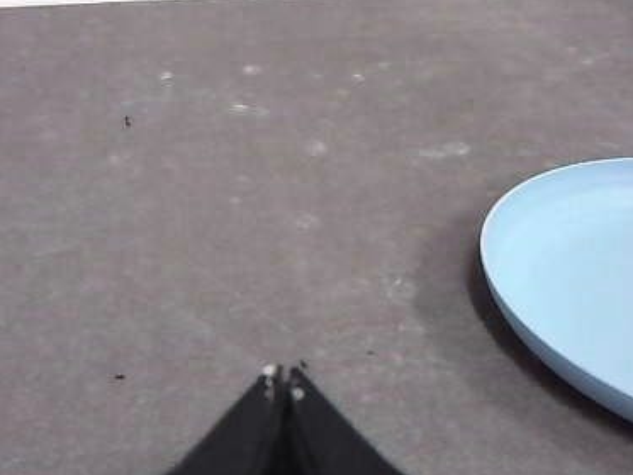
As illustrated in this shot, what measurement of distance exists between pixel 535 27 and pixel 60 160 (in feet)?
1.440

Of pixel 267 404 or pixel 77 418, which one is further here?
pixel 77 418

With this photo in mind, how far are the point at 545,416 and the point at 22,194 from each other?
0.295 metres

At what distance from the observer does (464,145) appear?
0.489m

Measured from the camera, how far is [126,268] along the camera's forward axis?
0.364 metres

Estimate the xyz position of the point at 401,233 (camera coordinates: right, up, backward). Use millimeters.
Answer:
(43, 2, -397)

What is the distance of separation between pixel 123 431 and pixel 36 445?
0.099 feet

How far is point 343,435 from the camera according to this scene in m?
0.104

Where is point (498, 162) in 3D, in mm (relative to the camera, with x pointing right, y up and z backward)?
(109, 45, -469)

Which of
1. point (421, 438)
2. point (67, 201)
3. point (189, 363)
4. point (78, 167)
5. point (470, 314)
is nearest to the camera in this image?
point (421, 438)

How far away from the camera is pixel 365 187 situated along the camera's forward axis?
1.441 feet

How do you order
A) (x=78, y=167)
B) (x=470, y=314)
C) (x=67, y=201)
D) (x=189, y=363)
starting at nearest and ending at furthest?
(x=189, y=363)
(x=470, y=314)
(x=67, y=201)
(x=78, y=167)

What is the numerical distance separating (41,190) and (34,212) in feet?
0.079

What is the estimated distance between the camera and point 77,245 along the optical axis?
0.380 meters

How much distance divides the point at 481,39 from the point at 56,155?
37.6 cm

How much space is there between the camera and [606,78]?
1.932 feet

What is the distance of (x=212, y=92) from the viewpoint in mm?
556

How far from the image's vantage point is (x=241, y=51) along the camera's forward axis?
0.629 m

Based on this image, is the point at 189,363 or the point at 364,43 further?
the point at 364,43

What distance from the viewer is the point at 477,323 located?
336 mm

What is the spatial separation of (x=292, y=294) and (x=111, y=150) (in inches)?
7.30

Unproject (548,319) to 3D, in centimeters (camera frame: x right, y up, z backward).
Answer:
(9.8, -3.5, -33.2)

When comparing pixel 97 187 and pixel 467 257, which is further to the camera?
pixel 97 187
